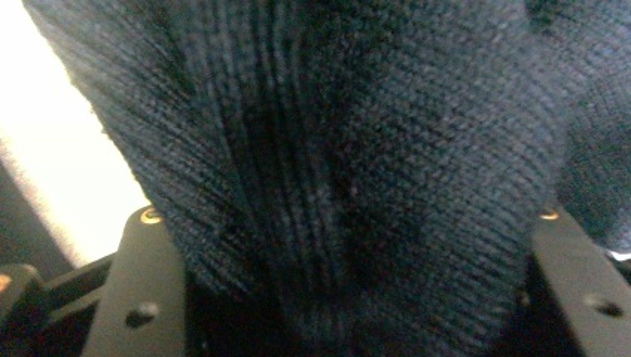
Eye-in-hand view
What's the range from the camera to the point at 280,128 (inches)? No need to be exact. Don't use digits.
Two inches

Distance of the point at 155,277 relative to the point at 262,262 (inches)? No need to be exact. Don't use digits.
One inch

